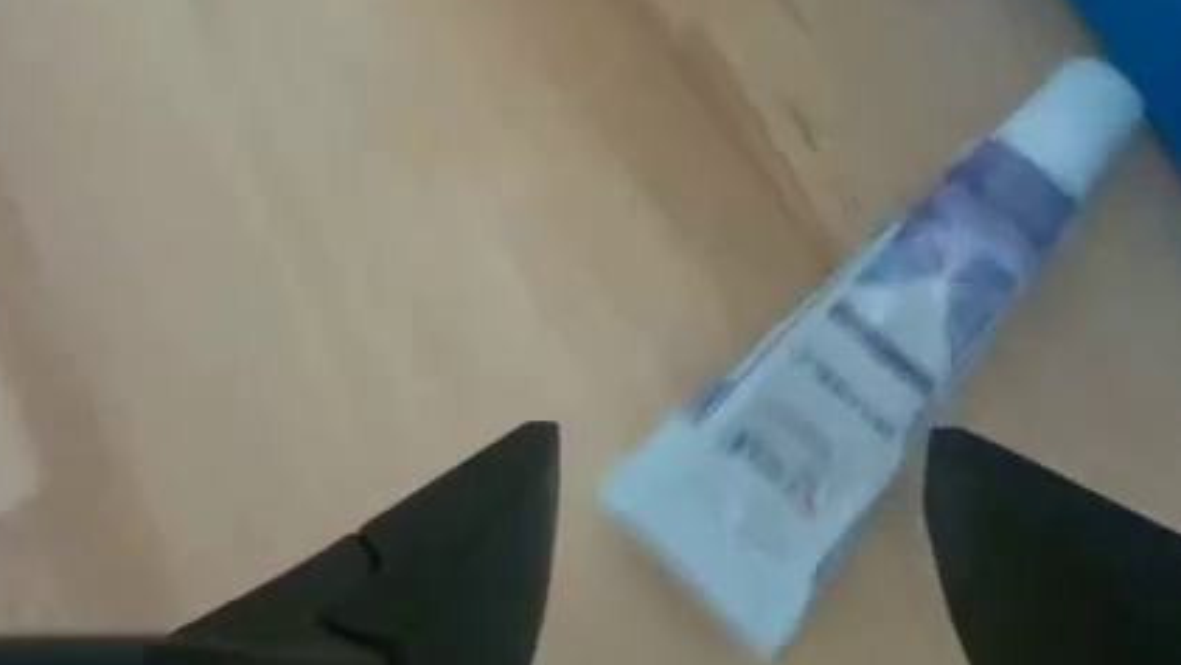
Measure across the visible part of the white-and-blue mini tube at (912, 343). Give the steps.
True span ≈ 10.1 cm
Edge pixels: (677, 579), (1143, 113)
Apparent span = √((1143 - 677)² + (579 - 113)²) = 659 px
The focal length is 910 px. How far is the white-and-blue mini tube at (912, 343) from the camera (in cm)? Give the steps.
Depth = focal length · true span / apparent span = 910 · 10.1 / 659 = 13.9 cm
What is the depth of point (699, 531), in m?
0.14
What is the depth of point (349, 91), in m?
0.17
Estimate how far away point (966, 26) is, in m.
0.16
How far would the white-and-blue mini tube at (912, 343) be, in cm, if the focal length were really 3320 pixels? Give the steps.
Depth = focal length · true span / apparent span = 3320 · 10.1 / 659 = 50.9 cm
